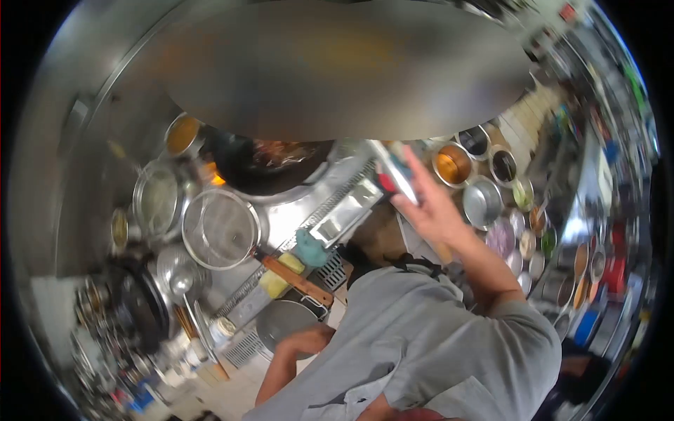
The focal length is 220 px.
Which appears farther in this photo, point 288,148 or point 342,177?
point 342,177

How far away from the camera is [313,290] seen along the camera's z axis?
59.9 centimetres

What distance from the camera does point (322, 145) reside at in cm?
64.7

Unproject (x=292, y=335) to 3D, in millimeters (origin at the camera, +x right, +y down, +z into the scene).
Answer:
(-95, 272, 405)

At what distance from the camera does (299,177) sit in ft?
1.926

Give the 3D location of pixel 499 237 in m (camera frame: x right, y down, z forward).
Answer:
(0.617, 0.104, 0.645)

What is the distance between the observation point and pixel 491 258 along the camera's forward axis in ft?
1.001

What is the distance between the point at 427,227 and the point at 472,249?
0.327ft

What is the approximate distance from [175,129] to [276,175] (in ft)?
1.876

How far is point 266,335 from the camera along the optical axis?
33.59 inches

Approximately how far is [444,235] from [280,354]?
0.407 metres

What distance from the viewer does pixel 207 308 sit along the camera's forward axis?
2.429ft

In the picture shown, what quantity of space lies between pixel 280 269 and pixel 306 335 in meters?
0.267

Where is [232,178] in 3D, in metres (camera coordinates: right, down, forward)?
(-0.349, -0.107, 0.658)

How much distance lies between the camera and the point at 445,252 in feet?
1.174

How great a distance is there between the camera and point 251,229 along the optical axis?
0.681 meters

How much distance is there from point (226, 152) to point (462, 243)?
2.359ft

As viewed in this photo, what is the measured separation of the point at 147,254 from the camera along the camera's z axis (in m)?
0.717

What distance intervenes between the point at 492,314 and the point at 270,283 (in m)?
0.620
